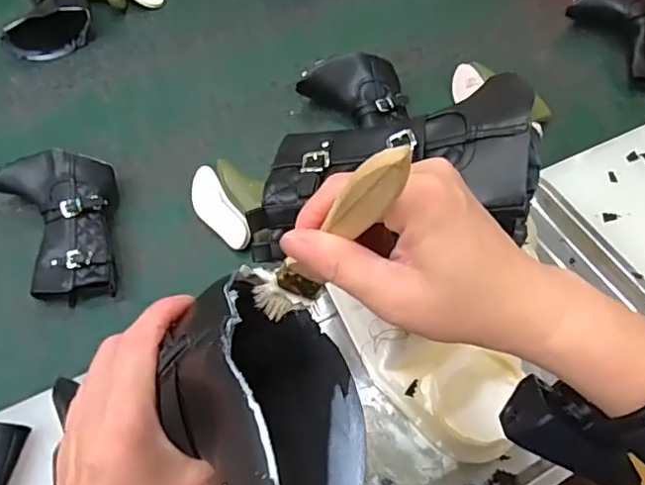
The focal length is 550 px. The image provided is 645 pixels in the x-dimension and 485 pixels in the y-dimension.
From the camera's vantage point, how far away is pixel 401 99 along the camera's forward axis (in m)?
0.753

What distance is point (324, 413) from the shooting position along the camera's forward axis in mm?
250

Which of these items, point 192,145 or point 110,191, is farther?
point 192,145

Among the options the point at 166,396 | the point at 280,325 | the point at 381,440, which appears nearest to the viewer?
the point at 166,396

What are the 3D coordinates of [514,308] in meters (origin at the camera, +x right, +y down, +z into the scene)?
(0.077, 0.026, 0.219)

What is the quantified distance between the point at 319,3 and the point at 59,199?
56.0 cm

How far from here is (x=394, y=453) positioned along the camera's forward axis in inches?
19.97

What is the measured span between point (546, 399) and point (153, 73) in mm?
791

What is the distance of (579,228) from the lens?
1.998 ft

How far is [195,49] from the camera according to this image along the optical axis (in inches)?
35.78

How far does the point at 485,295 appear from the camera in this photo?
215 mm

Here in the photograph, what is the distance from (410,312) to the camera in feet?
0.724

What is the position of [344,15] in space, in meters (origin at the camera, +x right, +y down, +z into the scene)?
(0.039, -0.392, 0.944)

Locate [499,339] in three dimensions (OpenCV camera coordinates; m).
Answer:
(0.072, 0.039, 0.224)

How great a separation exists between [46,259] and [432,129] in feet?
1.624

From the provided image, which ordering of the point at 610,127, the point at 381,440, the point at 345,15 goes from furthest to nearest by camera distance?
the point at 345,15 > the point at 610,127 > the point at 381,440

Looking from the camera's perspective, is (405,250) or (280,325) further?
(280,325)

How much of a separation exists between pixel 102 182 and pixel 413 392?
471 millimetres

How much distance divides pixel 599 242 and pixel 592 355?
42.4 centimetres

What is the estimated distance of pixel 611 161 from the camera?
685 millimetres

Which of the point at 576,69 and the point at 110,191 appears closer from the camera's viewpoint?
the point at 110,191

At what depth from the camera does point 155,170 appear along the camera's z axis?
77.1cm

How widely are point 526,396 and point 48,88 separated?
837 millimetres
